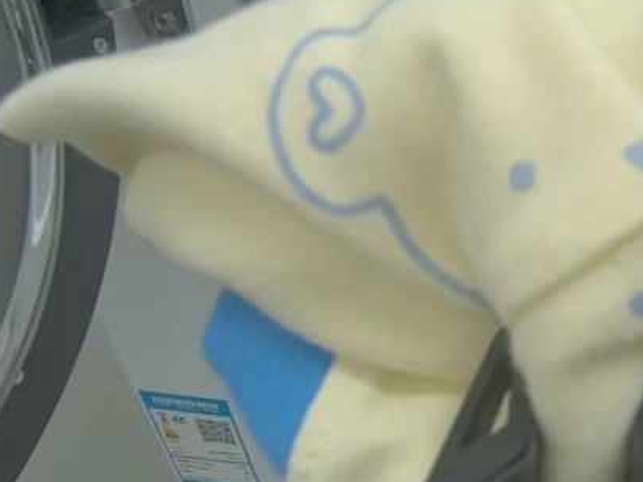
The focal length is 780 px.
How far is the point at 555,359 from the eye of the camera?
0.271ft

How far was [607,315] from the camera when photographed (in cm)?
7.9

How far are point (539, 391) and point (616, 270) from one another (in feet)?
0.055

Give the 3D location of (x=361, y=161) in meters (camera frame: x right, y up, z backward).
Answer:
(0.005, 0.010, -0.097)

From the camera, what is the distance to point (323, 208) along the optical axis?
0.332ft

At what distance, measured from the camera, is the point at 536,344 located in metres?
0.084

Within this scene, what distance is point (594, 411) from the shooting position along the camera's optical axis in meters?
0.082

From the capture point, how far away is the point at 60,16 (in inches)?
14.46

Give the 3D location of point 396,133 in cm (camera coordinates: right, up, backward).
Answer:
(0.9, 1.3, -9.4)

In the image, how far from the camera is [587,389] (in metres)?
0.082

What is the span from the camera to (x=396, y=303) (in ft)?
0.352

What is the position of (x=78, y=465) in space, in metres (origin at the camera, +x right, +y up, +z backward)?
(-0.192, -0.186, -0.736)

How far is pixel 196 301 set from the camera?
0.515 metres
